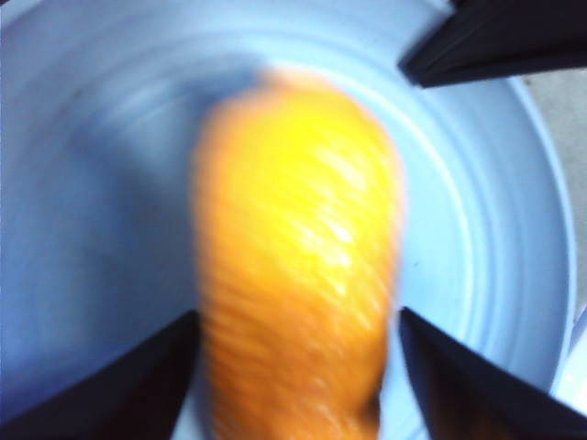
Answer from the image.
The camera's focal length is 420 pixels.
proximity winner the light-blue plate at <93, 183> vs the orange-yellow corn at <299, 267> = the orange-yellow corn
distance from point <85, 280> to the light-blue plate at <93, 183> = 30 mm
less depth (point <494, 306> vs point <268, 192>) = point <268, 192>
